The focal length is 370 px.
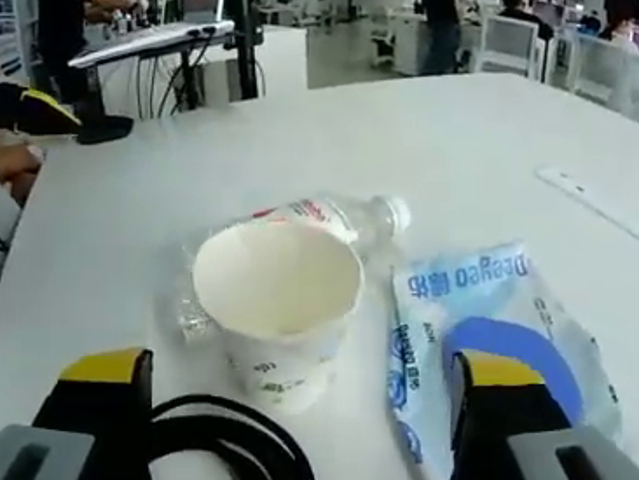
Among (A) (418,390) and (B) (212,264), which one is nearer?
(B) (212,264)

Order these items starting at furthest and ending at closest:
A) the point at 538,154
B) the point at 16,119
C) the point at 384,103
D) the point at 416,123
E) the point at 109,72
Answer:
the point at 109,72, the point at 384,103, the point at 416,123, the point at 538,154, the point at 16,119

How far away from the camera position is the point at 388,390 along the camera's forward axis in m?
0.187

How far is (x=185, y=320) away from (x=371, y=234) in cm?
13.4

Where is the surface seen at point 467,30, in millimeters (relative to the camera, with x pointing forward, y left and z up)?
(2786, -1400, 1874)

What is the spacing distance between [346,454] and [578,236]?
0.936 feet

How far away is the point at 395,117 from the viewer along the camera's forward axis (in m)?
0.542

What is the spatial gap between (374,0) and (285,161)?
16.351 ft

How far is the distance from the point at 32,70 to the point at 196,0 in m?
4.108

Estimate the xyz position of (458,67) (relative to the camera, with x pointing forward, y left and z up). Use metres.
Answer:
(3.025, -1.344, 1.592)

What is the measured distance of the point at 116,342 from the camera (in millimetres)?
204

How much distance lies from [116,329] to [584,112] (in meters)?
0.917

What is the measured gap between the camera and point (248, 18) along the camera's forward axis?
60.1cm

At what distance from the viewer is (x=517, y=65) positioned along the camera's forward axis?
2228 millimetres

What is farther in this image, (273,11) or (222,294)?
(273,11)

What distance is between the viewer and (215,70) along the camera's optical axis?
1878 millimetres

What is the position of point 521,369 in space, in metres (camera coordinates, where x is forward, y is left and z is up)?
(0.088, -0.057, -0.038)

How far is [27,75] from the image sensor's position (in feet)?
9.272

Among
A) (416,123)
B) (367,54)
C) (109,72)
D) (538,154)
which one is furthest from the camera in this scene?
(367,54)

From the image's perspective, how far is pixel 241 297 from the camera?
173mm

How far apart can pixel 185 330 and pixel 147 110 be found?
1.767m

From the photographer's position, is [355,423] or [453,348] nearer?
[355,423]

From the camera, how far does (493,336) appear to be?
0.197 m
